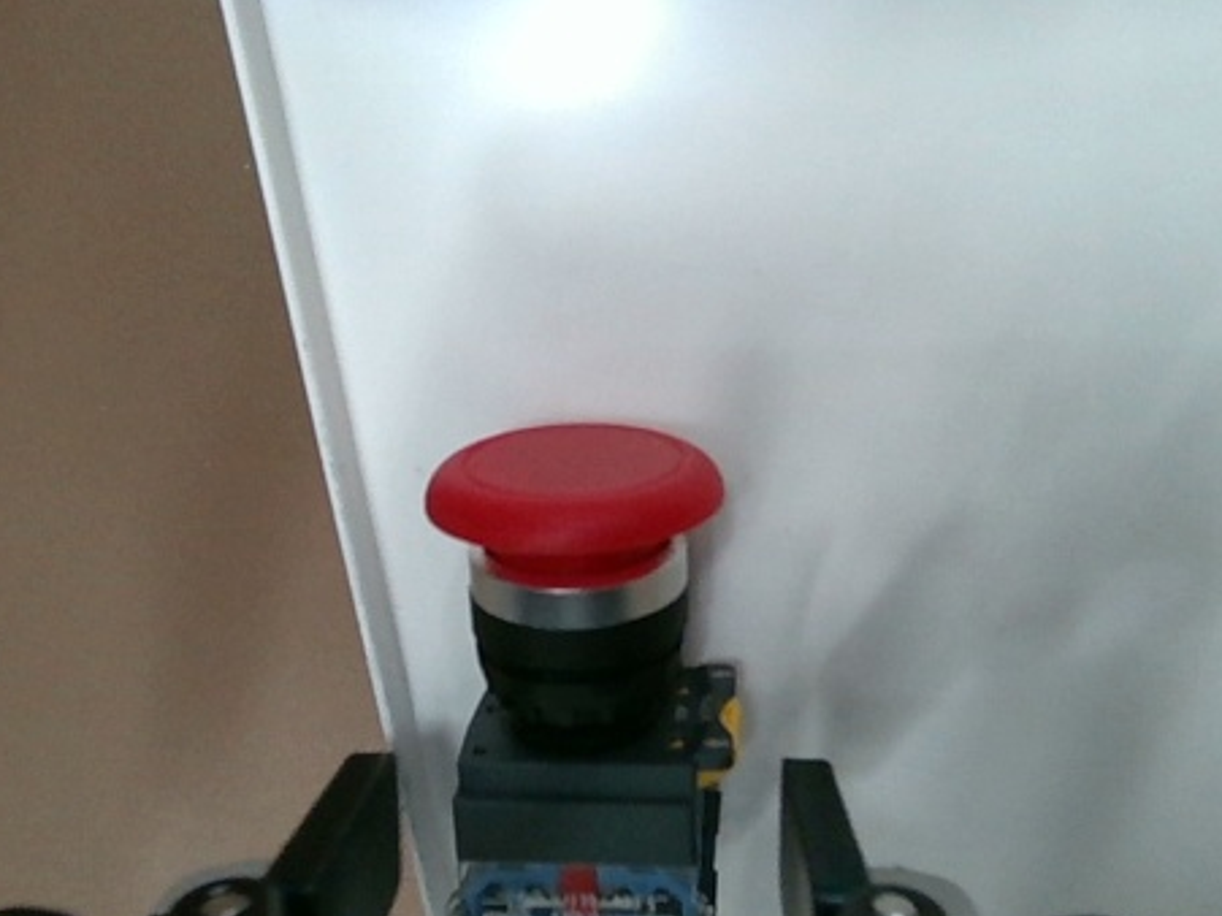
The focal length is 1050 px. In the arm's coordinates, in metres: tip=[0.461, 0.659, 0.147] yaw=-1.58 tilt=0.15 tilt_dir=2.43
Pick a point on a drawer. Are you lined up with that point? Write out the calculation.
Drawer: pixel (1012, 321)
Where the gripper would land: (596, 814)
Offset right in the image ≈ 0.059 m
Offset up in the image ≈ 0.077 m
Image right, in the arm's axes = (cos(yaw), sin(yaw)) = (cos(-1.58), sin(-1.58)) = (-0.009, -1.000)
Image up, in the arm's axes = (-sin(yaw), cos(yaw)) = (1.000, -0.009)
Move = offset right × image right + offset up × image up = 0.059 × (-0.009, -1.000) + 0.077 × (1.000, -0.009) = (0.076, -0.060) m
Target = tip + move = (0.461, 0.659) + (0.076, -0.060) = (0.537, 0.599) m
Length of the move = √(0.076² + (-0.060)²) = 0.097 m
Lined up (within 0.02 m)? 0.097 ≥ 0.02, so no
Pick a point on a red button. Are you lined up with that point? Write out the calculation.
Red button: pixel (578, 687)
Where the gripper would land: (596, 814)
Offset right in the image ≈ 0.000 m
Offset up in the image ≈ 0.029 m
Image right, in the arm's axes = (cos(yaw), sin(yaw)) = (cos(-1.58), sin(-1.58)) = (-0.009, -1.000)
Image up, in the arm's axes = (-sin(yaw), cos(yaw)) = (1.000, -0.009)
Move = offset right × image right + offset up × image up = 0.000 × (-0.009, -1.000) + 0.029 × (1.000, -0.009) = (0.029, 0.000) m
Target = tip + move = (0.461, 0.659) + (0.029, 0.000) = (0.490, 0.659) m
Length of the move = √(0.029² + 0.000²) = 0.029 m
Lined up (within 0.02 m)? 0.029 ≥ 0.02, so no
